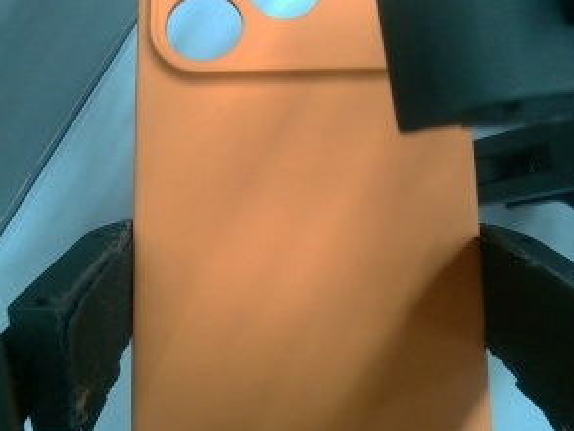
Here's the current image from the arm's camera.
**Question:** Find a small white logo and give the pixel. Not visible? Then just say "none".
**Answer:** none

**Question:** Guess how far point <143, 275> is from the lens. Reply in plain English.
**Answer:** I'd estimate 0.079 metres.

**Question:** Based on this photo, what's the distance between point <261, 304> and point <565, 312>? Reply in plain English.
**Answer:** Around 0.049 metres.

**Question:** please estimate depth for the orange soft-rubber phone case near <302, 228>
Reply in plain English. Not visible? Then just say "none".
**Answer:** Estimated at 0.082 metres.

